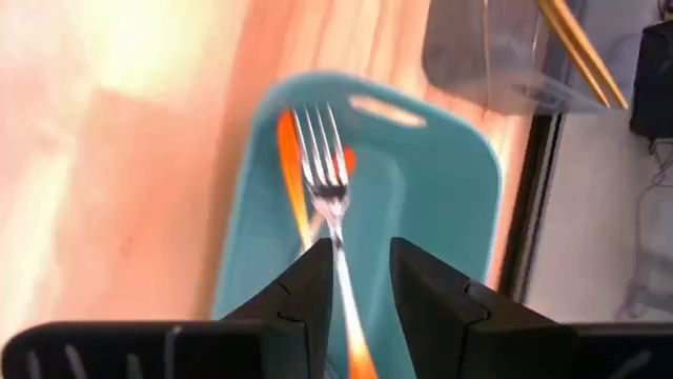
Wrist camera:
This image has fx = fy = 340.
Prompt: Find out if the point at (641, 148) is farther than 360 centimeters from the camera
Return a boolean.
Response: false

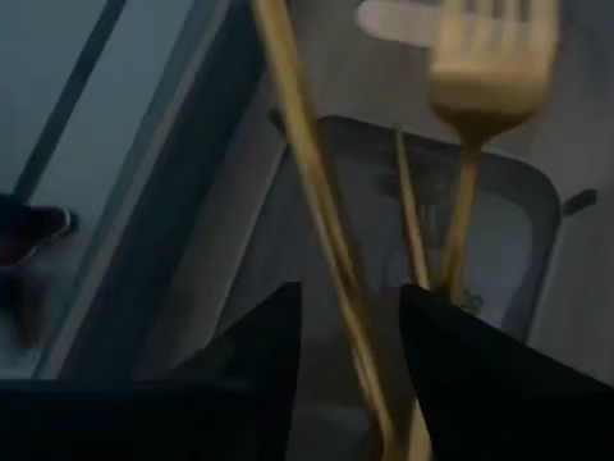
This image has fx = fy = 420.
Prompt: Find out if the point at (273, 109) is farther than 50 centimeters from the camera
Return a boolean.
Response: false

